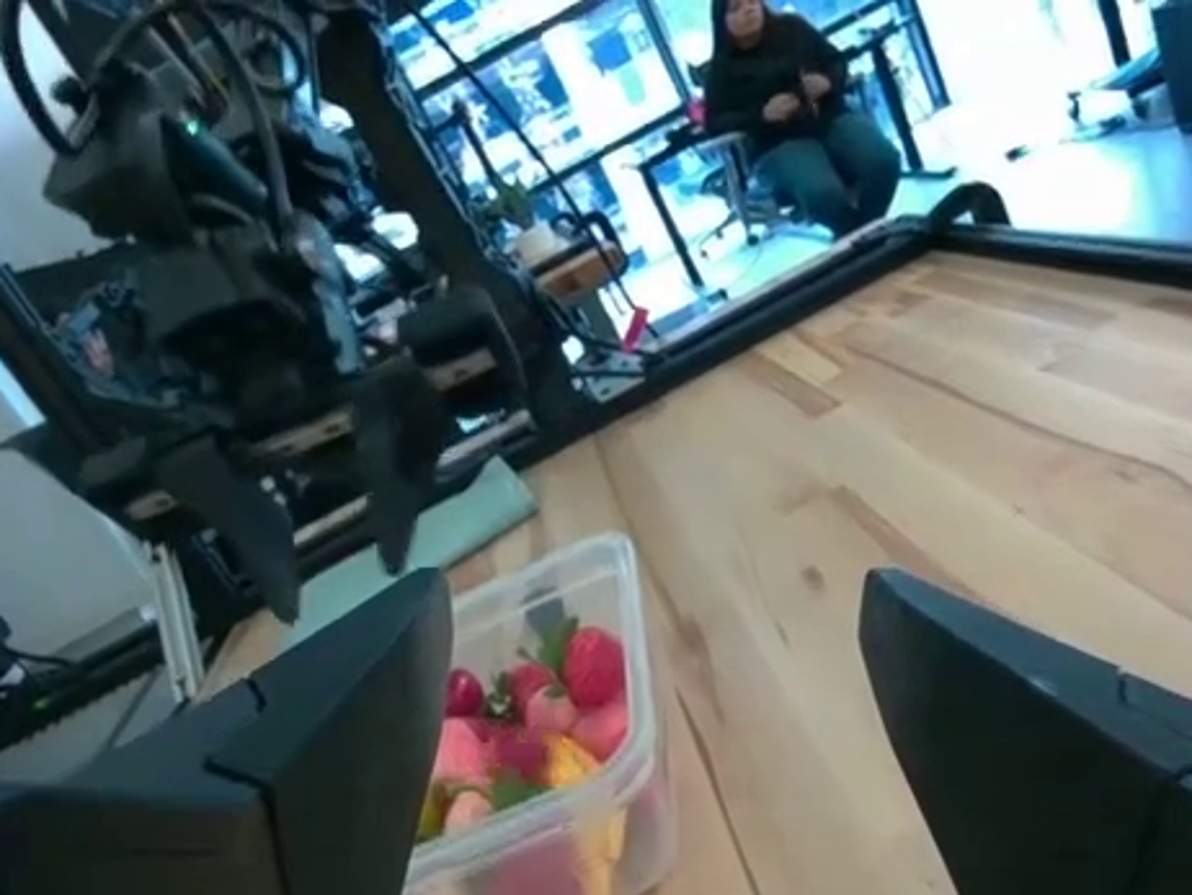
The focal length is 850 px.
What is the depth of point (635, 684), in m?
0.29
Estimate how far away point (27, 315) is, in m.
0.62
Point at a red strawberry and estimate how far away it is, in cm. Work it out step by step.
Position in the image: (594, 656)
Opposite edges: (594, 628), (594, 708)
Apparent size = 708 − 628 = 80 px
Physical size ≈ 3.3 cm
Distance = focal length × physical size ÷ apparent size = 850 × 3.3 ÷ 80 = 35.1 cm
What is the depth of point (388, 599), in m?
0.09
